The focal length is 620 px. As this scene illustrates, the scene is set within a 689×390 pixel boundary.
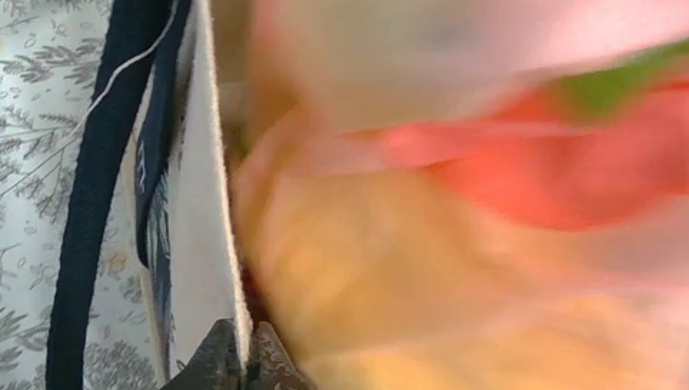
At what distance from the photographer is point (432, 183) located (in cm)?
23.5

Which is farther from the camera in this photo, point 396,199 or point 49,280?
point 49,280

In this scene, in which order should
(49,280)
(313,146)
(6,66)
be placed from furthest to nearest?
(6,66) > (49,280) > (313,146)

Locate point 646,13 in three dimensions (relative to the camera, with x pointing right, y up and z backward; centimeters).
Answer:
(10.4, 6.3, -24.0)

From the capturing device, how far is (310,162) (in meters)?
0.227

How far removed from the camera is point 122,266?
1.197ft

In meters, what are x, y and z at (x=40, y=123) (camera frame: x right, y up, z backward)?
(-0.197, 0.047, -0.380)

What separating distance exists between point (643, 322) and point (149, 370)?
0.258m

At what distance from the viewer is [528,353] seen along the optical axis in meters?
0.231

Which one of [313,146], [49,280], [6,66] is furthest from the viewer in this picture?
[6,66]

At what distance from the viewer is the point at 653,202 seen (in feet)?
0.787

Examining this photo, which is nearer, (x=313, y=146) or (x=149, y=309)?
(x=313, y=146)

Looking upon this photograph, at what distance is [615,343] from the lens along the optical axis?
229 millimetres

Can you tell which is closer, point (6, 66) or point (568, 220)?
point (568, 220)

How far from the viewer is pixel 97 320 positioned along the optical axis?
1.145ft

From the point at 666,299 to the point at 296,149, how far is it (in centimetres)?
14.1

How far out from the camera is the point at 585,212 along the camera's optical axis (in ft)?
0.780

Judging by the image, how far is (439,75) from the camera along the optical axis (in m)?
0.237

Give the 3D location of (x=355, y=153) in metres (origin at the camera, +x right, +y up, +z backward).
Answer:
(0.003, 0.015, -0.231)

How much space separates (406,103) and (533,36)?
0.051m

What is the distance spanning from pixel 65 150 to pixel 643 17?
31.7 centimetres

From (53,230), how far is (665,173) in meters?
0.318

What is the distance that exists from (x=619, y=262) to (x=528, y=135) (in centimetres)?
5.6
